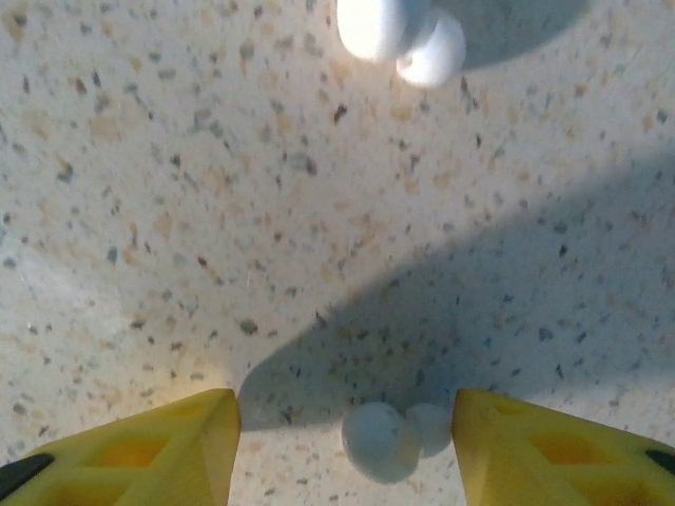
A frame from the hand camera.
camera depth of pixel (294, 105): 7.9 centimeters
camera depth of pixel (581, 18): 8.2 centimeters
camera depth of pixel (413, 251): 9.0 centimeters
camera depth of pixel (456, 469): 10.8 centimeters
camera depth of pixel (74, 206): 7.8 centimeters
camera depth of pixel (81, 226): 7.9 centimeters
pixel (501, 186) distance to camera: 8.9 centimeters
